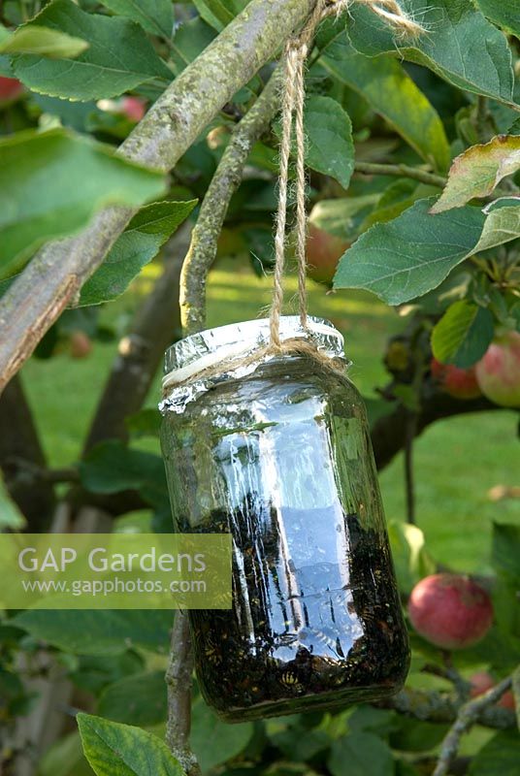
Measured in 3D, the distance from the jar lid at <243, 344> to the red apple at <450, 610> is 461 millimeters.
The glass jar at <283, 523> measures 93 millimeters across.
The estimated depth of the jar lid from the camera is 695 millimeters.
